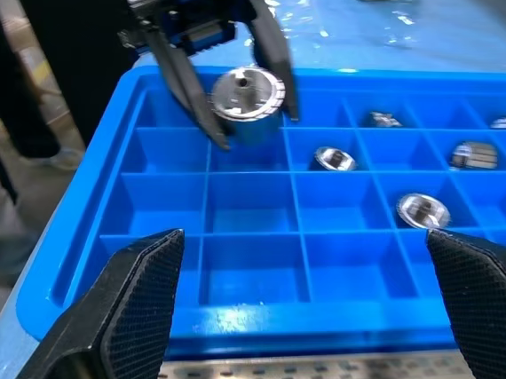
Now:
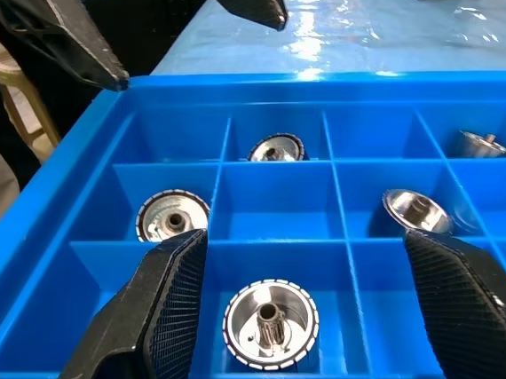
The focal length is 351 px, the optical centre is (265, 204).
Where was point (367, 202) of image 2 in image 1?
[306, 157]
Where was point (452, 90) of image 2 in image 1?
[364, 83]
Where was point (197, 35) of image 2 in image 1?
hidden
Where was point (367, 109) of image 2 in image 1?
[308, 94]
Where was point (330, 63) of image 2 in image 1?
hidden
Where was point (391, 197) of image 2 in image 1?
[320, 153]
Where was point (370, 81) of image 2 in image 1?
[309, 75]
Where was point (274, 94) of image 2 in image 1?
hidden
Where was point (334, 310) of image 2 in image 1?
[282, 222]
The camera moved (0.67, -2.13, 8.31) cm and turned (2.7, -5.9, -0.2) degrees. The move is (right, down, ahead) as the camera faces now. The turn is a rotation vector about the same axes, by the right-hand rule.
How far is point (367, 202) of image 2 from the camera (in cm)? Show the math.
Same point in image 1: (306, 157)
Lens distortion: small
Corrected for the turn = (306, 157) rotated by (-2.7, 5.9, 0.2) degrees = (343, 173)
Disparity in y = 173 - 202 = -29 px
Pixels from centre = 173 - 204 = -31 px
Depth = (focal length × move down - pixels from centre × move ahead) / disparity = (351 × (-2.13) - (-31) × 8.31) / (-29) = (-747.63 - (-257.61)) / (-29) = -490.02 / (-29) = 16.9 cm
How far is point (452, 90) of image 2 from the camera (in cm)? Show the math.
Same point in image 1: (364, 83)
Lens distortion: small
Corrected for the turn = (364, 83) rotated by (-2.7, 5.9, 0.2) degrees = (403, 98)
Disparity in x = 403 - 452 = -49 px
Pixels from centre = 403 - 265 = 138 px
Depth = (focal length × move right - pixels from centre × move ahead) / disparity = (351 × 0.67 - 138 × 8.31) / (-49) = (235.17 - 1146.78) / (-49) = -911.61 / (-49) = 18.6 cm
